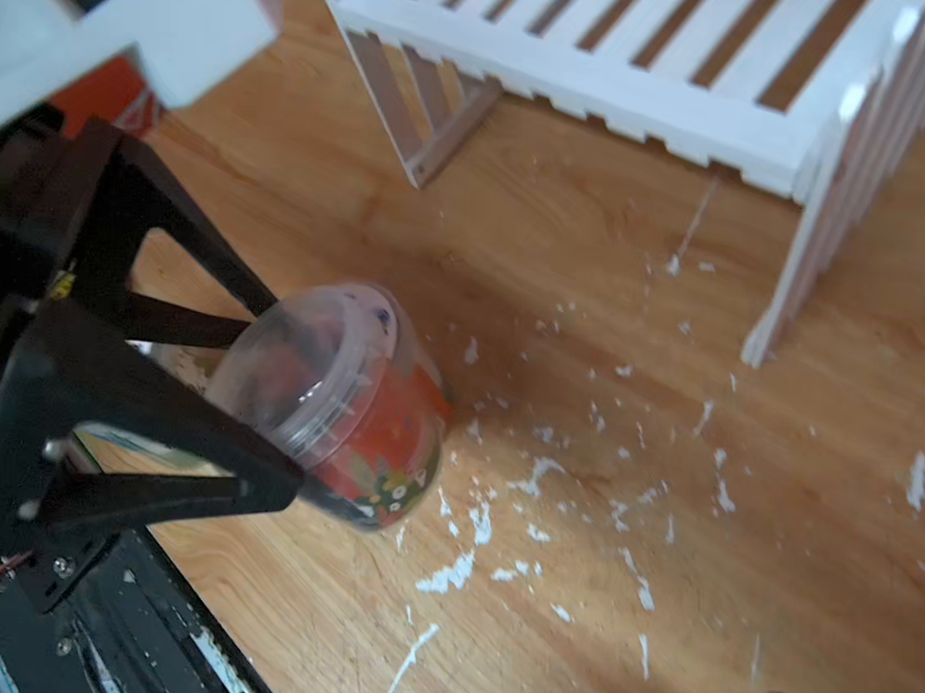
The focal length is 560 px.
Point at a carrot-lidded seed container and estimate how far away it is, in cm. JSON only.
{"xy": [327, 376], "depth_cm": 17.8}
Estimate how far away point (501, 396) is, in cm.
36.0
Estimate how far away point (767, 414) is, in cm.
31.0
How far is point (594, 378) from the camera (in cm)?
34.7
